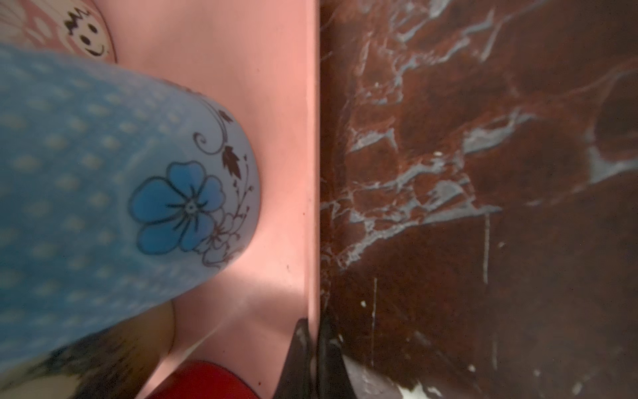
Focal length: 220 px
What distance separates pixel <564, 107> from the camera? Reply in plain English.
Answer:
From the look of it, pixel <564, 107> is 6.1 centimeters from the camera.
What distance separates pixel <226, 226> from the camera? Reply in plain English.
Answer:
From the look of it, pixel <226, 226> is 7.8 centimeters from the camera.
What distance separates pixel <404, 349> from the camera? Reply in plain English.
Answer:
From the look of it, pixel <404, 349> is 8.6 centimeters from the camera.
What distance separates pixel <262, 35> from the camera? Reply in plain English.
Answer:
From the look of it, pixel <262, 35> is 8.4 centimeters from the camera.
